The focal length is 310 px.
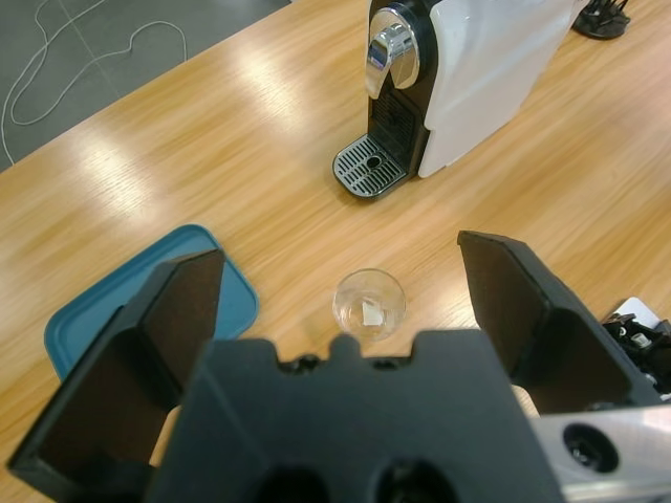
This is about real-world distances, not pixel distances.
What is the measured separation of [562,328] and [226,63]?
2.010 feet

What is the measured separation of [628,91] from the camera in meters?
0.461

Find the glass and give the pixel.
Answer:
[369,304]

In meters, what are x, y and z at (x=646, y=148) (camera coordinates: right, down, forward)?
(0.432, -0.176, 0.430)

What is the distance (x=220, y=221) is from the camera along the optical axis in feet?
1.393

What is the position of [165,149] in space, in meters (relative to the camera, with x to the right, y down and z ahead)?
(-0.264, -0.183, 0.463)

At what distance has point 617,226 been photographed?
39.7 centimetres

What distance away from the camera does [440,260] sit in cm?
39.5

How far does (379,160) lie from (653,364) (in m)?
0.371

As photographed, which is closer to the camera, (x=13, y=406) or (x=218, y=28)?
(x=13, y=406)

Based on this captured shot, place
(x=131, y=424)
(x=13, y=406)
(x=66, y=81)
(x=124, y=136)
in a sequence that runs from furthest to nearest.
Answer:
(x=66, y=81)
(x=124, y=136)
(x=13, y=406)
(x=131, y=424)

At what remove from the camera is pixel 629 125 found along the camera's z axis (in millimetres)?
442

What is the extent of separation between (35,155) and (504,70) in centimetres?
66.2

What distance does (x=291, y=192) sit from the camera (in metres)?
0.434

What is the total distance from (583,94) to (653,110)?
0.352ft

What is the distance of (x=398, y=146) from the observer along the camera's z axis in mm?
383

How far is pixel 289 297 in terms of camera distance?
0.390 metres

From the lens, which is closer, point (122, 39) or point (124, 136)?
point (124, 136)
